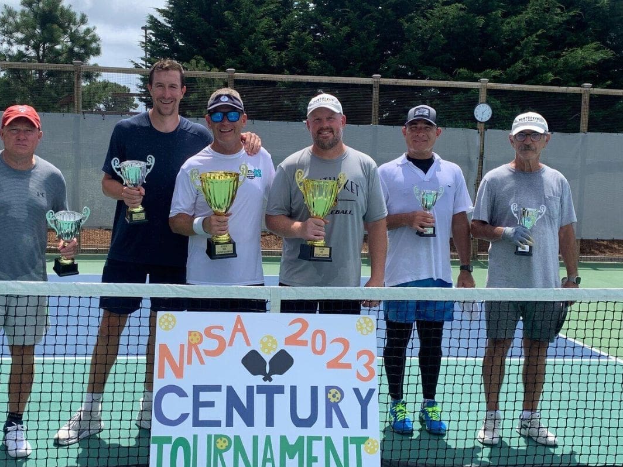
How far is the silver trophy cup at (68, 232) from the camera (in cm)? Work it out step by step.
Edges: (68, 210), (68, 276)
Physical span ≈ 34.9 cm
Span in pixels = 276 − 210 = 66 px
Focal length ≈ 660 px
Distance = focal length × physical span / span in pixels = 660 × 34.9 / 66 = 349.0 cm
